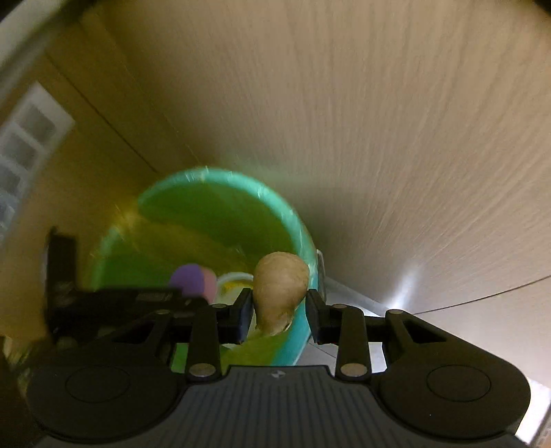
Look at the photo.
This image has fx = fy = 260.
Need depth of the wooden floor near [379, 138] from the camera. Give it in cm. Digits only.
18.0
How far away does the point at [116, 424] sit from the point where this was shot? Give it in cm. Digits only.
3.2
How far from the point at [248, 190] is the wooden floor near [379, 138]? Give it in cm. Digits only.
16.9
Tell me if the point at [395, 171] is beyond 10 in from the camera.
no
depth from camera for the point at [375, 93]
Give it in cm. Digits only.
14.6
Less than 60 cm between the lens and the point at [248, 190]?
yes
